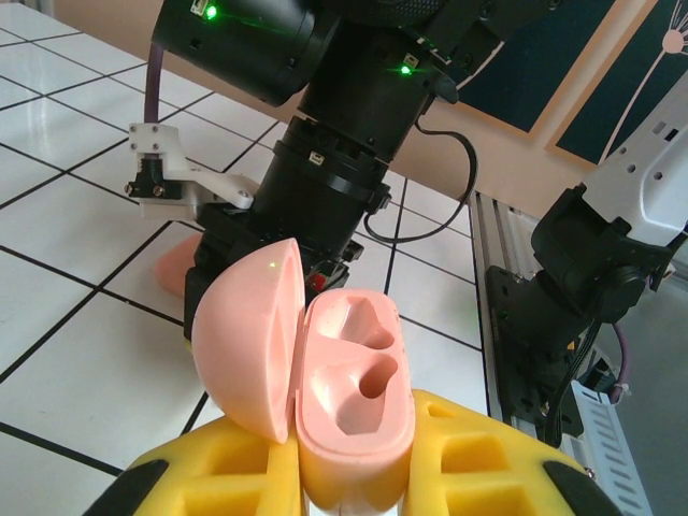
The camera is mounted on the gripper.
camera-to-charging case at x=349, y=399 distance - 8 centimetres
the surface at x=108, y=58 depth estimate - 56 centimetres
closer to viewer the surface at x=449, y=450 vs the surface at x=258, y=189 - The surface at x=449, y=450
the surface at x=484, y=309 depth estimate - 43 centimetres
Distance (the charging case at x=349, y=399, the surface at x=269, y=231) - 14 centimetres
